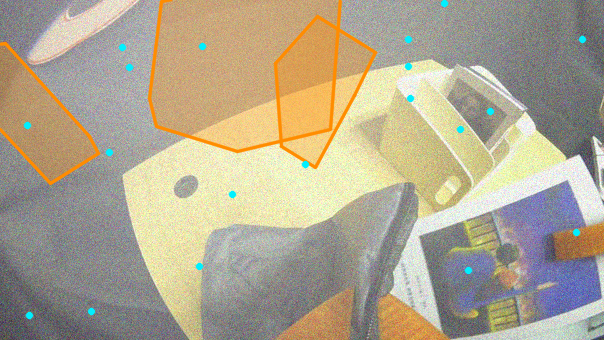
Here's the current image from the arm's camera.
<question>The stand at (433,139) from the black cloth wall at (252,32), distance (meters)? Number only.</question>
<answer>0.401</answer>
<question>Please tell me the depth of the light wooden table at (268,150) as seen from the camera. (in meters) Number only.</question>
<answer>0.531</answer>
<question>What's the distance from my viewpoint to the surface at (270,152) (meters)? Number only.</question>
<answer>0.526</answer>
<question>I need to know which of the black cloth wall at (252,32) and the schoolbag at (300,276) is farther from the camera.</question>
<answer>black cloth wall</answer>
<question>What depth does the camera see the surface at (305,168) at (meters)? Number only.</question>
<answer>0.496</answer>
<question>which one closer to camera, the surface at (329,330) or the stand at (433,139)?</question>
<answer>surface at (329,330)</answer>
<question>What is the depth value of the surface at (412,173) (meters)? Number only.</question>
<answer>0.451</answer>
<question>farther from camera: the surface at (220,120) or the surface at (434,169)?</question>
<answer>surface at (220,120)</answer>
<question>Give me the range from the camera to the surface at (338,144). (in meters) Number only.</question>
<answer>0.538</answer>
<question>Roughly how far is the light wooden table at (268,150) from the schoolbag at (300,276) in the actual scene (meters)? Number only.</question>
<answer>0.304</answer>
